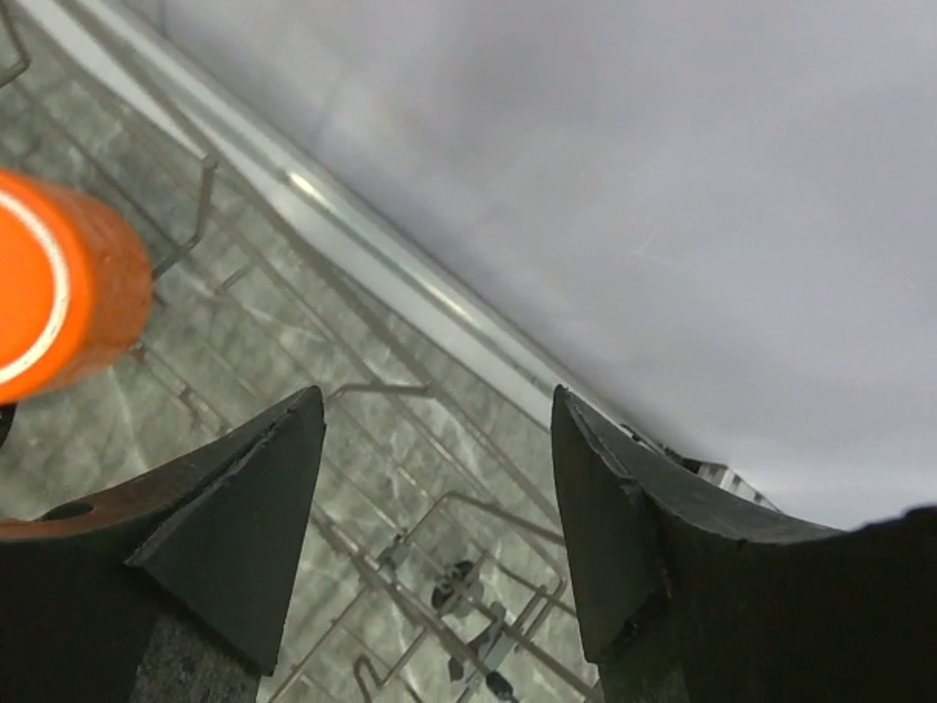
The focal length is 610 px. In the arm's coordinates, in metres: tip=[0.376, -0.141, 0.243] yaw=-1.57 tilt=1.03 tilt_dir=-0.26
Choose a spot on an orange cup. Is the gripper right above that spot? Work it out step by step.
Orange cup: at (28, 293)
Where the gripper would land: (297, 396)
Error right in the picture ~ -0.108 m
Error up in the picture ~ 0.035 m
Picture right, in the arm's axes = (cos(yaw), sin(yaw)) = (cos(-1.57), sin(-1.57)) = (0.001, -1.000)
Picture up, in the arm's axes = (-sin(yaw), cos(yaw)) = (1.000, 0.001)
Move = error right * picture right + error up * picture up = -0.108 * (0.001, -1.000) + 0.035 * (1.000, 0.001) = (0.035, 0.108) m
New position = tip + move = (0.376, -0.141) + (0.035, 0.108) = (0.411, -0.033) m
Distance to move = sqrt(0.035**2 + 0.108**2) = 0.114 m
Lined up (within 0.02 m)? 0.114 >= 0.02, so no
